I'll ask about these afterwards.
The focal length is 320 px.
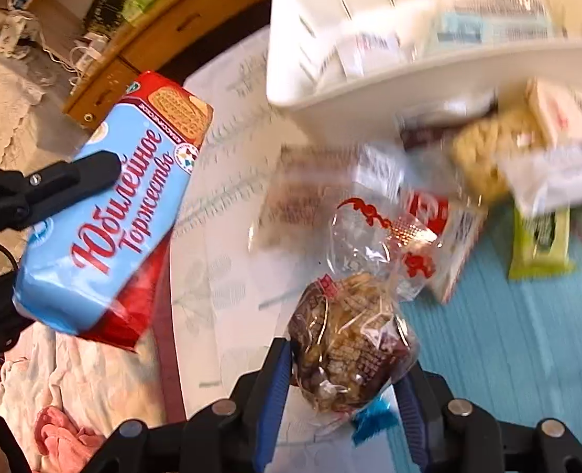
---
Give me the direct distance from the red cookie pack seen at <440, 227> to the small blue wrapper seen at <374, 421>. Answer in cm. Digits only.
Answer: 14.1
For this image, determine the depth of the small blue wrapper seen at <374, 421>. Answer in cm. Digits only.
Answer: 18.7
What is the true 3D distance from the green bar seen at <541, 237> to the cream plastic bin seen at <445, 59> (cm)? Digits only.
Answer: 13.4
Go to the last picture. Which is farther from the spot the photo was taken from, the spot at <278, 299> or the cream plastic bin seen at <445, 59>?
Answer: spot at <278, 299>
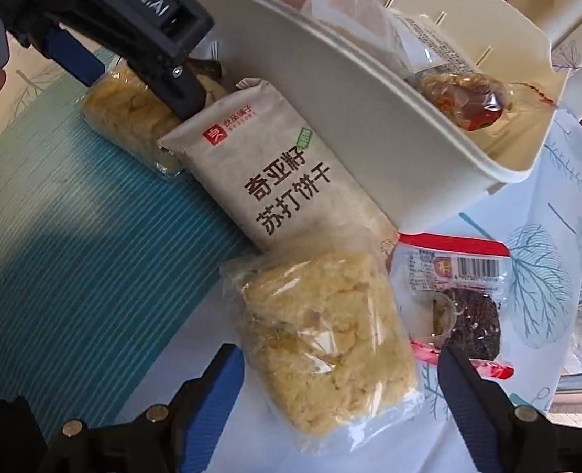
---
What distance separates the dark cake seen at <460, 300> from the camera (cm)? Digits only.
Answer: 15.1
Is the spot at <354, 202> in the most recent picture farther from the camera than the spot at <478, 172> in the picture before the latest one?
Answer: Nope.
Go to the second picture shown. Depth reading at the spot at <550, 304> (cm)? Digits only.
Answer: 17.5
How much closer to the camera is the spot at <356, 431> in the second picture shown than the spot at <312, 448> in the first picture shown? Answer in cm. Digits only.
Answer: 9.8
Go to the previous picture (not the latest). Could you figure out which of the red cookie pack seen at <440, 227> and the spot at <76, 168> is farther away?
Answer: red cookie pack seen at <440, 227>
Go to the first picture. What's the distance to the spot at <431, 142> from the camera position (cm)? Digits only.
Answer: 23.2
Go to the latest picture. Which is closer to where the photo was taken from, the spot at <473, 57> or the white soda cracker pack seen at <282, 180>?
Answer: white soda cracker pack seen at <282, 180>
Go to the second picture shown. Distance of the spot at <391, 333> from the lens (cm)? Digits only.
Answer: 11.9
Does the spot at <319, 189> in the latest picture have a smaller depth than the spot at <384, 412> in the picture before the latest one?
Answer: Yep.
